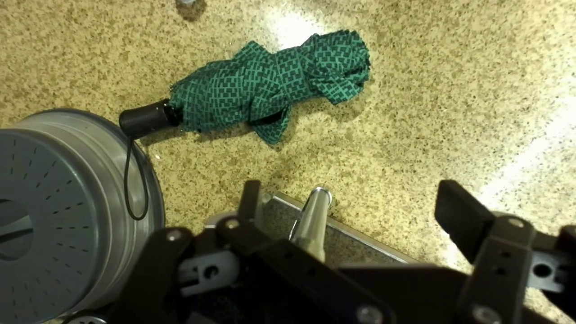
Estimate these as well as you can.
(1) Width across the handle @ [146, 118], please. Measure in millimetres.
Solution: ~30 millimetres
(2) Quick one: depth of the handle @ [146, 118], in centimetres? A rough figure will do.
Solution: ~36 centimetres
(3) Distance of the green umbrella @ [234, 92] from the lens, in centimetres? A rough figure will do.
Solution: ~32 centimetres
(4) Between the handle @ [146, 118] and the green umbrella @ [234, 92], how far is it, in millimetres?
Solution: ~112 millimetres
